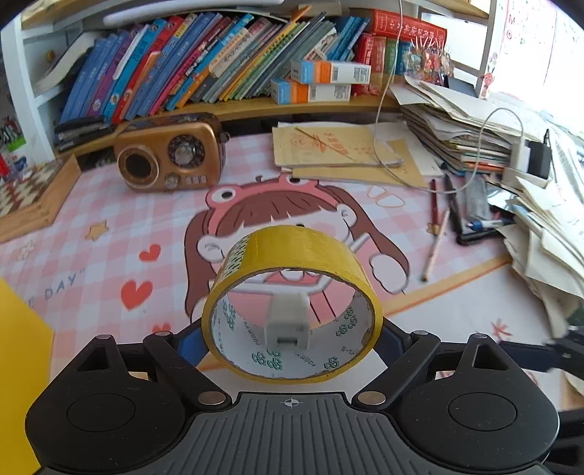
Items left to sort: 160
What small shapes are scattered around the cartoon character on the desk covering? Small hearts and stars are scattered around it.
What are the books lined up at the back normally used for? They are normally used for reading.
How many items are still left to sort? 160 items
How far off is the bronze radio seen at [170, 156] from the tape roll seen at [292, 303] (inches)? 9.1 inches.
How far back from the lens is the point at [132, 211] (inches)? 11.3 inches.
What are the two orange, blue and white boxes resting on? They are stacked on the wooden shelf in front of the books.
